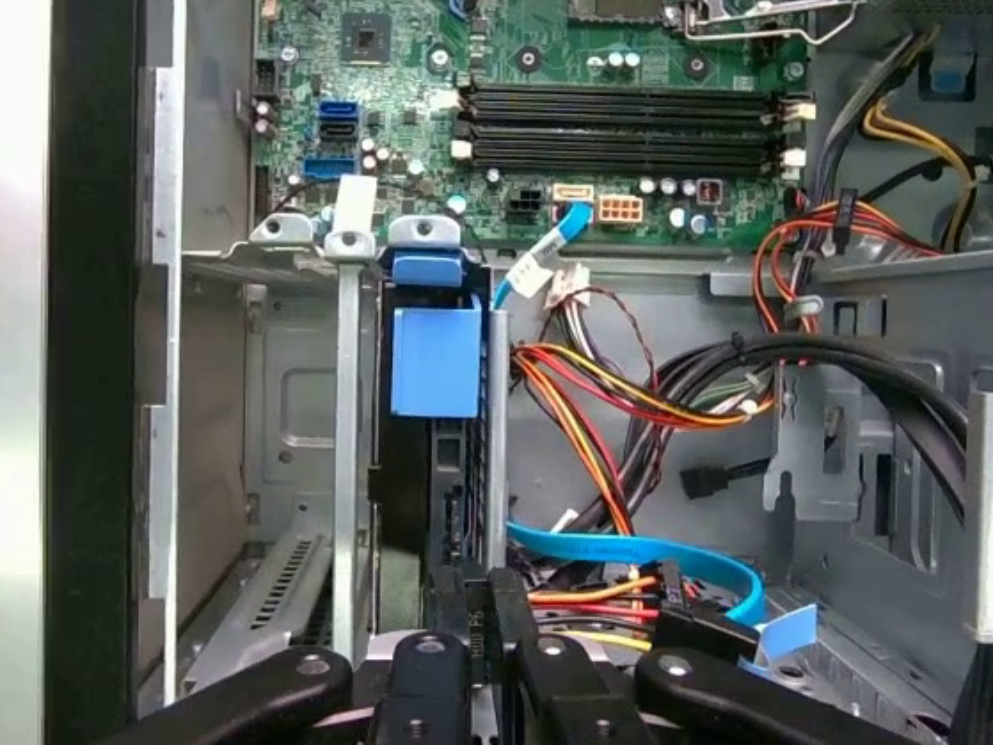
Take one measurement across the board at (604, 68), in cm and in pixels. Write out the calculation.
Real span ≈ 24.1 cm
Edges: (261, 63), (805, 72)
Apparent span = √((805 - 261)² + (72 - 63)²) = 544 px
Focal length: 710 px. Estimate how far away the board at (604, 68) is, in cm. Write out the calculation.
Distance from the camera = focal length · real span / apparent span = 710 · 24.1 / 544 = 31.5 cm
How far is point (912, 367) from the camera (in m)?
0.24
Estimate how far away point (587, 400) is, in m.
0.32
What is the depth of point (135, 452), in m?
0.16
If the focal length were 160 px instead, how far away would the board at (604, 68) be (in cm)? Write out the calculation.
Distance from the camera = focal length · real span / apparent span = 160 · 24.1 / 544 = 7.1 cm
